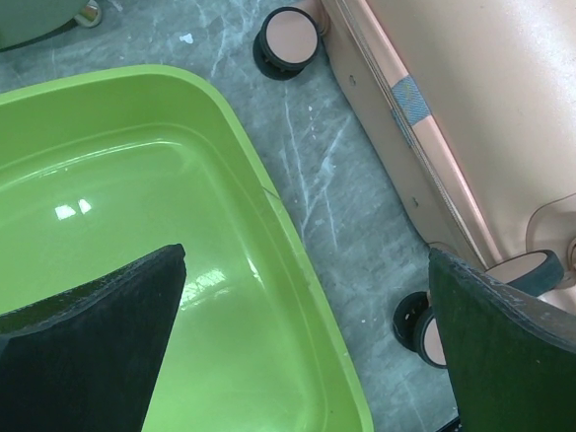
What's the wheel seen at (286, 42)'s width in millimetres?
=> Approximately 51 mm
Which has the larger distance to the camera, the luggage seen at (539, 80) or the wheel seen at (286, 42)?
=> The wheel
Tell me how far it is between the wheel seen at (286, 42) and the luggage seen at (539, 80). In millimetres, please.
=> Approximately 223 mm
